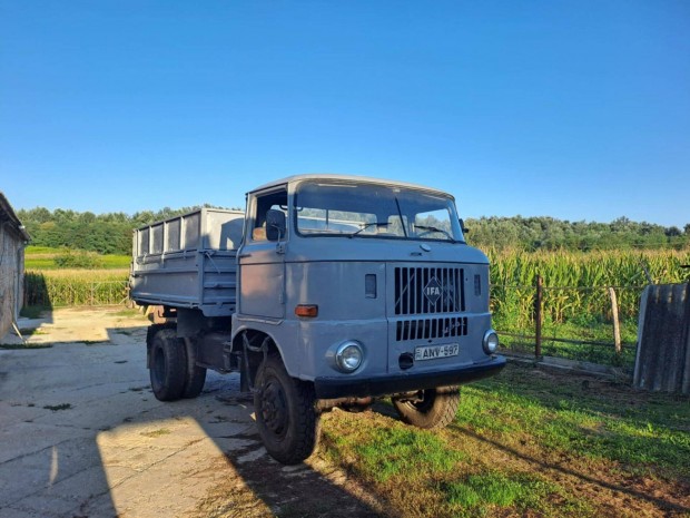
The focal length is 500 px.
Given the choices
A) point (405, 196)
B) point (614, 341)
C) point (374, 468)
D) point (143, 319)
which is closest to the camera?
point (374, 468)

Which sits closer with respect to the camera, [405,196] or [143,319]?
[405,196]

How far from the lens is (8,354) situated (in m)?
12.2

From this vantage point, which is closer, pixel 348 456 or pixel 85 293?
pixel 348 456

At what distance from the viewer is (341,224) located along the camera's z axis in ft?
16.5

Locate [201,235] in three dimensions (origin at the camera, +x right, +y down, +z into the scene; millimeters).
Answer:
(-1800, -294, 6344)

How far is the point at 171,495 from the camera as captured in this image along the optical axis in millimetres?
4250

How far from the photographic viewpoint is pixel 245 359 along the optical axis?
18.2 ft

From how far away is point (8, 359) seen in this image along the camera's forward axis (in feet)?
38.2

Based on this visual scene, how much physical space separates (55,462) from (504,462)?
4.41 m

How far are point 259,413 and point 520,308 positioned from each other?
10770mm

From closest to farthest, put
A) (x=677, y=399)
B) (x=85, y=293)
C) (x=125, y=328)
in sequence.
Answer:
(x=677, y=399), (x=125, y=328), (x=85, y=293)

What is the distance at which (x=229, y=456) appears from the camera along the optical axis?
5160 millimetres

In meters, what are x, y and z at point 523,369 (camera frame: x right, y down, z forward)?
(3.42, 2.11, 9.66)

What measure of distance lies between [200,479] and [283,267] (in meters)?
2.05

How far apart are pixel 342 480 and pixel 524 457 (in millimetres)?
1855

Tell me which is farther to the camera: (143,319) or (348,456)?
(143,319)

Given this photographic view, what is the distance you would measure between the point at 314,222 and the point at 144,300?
192 inches

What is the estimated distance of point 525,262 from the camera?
15414mm

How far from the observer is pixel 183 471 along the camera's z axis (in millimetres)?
4762

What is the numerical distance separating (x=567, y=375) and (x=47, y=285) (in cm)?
3100

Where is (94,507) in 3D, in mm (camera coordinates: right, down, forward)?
(-2001, 1979, 4020)

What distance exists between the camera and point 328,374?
4219 mm
